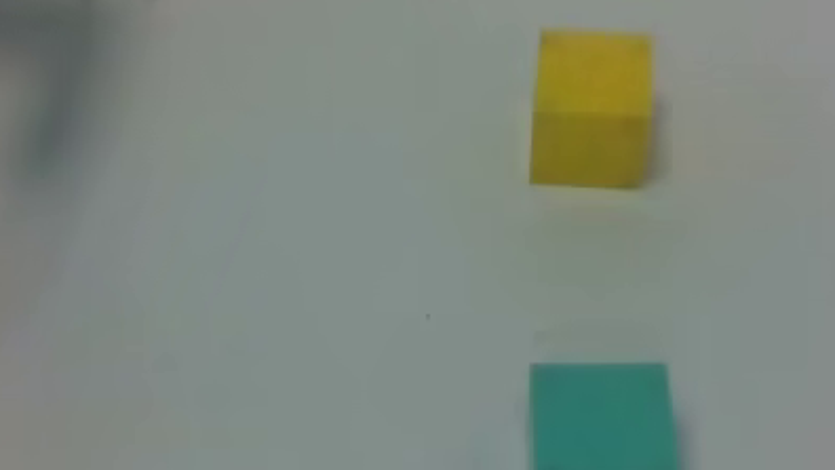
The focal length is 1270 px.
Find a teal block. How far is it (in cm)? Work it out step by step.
Pixel: (602, 452)
Edges: (530, 454), (680, 454)
Size in pixels = 680 - 530 = 150 px
Physical size ≈ 4.2 cm
Depth = focal length × physical size / size in pixels = 1270 × 4.2 / 150 = 35.6 cm
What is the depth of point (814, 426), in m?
0.40
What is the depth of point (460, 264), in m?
0.45
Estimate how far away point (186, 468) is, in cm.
40.0
